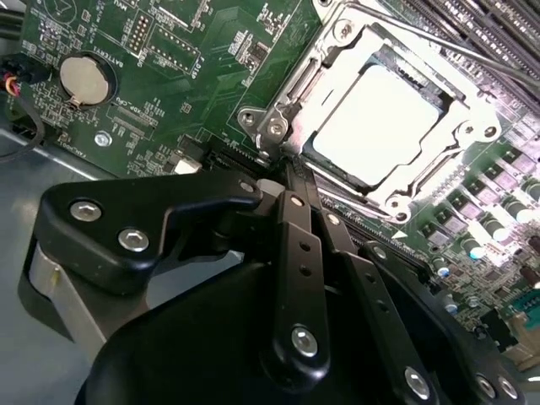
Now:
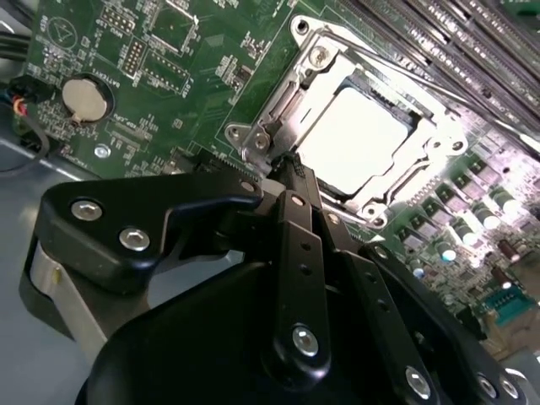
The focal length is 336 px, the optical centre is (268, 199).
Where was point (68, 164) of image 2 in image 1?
[66, 154]
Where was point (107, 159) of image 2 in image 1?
[108, 147]
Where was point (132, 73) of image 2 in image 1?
[136, 51]
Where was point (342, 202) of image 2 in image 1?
[363, 194]
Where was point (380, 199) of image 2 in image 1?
[404, 191]
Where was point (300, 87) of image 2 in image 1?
[322, 65]
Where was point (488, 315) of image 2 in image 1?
[516, 318]
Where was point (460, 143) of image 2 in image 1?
[493, 129]
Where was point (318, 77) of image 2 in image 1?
[342, 54]
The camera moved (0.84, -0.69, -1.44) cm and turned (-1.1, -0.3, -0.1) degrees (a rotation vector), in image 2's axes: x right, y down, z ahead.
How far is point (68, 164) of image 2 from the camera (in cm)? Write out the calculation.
In image 1: (66, 154)
Lens distortion: small
With the camera's turn undone = (66, 154) rotated by (1.1, 0.3, 0.1) degrees = (68, 147)
Shift in y = 147 − 164 = -17 px
Pixels from centre = 147 − 199 = -52 px
Depth = (focal length × move down − pixels from centre × move ahead) / shift = (336 × (-0.69) − (-52) × (-1.44)) / (-17) = (-231.84 − 74.88) / (-17) = -306.72 / (-17) = 18.0 cm
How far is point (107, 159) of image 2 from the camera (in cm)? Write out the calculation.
In image 1: (108, 147)
Lens distortion: small
With the camera's turn undone = (108, 147) rotated by (1.1, 0.3, 0.1) degrees = (110, 140)
Shift in y = 140 − 159 = -19 px
Pixels from centre = 140 − 199 = -59 px
Depth = (focal length × move down − pixels from centre × move ahead) / shift = (336 × (-0.69) − (-59) × (-1.44)) / (-19) = (-231.84 − 84.96) / (-19) = -316.8 / (-19) = 16.7 cm
